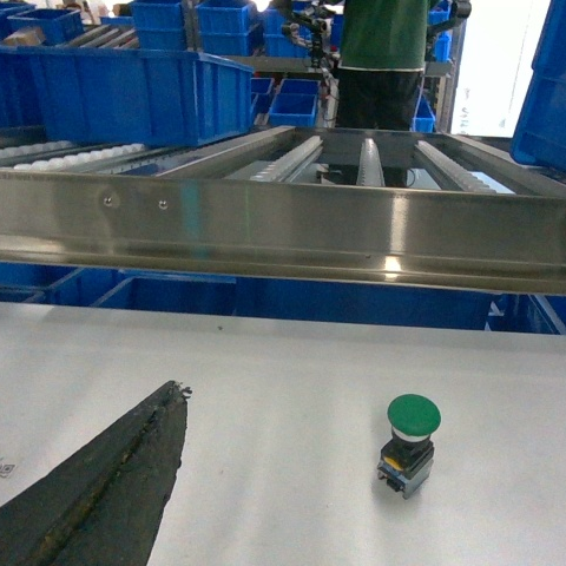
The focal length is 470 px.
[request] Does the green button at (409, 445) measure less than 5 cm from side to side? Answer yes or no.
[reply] Yes.
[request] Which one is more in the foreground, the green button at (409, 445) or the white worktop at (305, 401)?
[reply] green button
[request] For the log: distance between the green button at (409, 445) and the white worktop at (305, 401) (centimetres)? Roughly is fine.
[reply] 14
